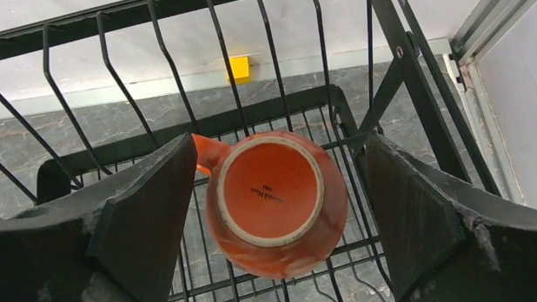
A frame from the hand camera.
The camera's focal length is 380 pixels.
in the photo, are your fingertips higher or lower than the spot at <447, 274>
higher
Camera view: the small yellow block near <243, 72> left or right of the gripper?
left
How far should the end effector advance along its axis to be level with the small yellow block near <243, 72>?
roughly 20.6 cm
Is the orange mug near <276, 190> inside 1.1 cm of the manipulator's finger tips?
no
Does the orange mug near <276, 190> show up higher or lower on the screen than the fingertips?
lower
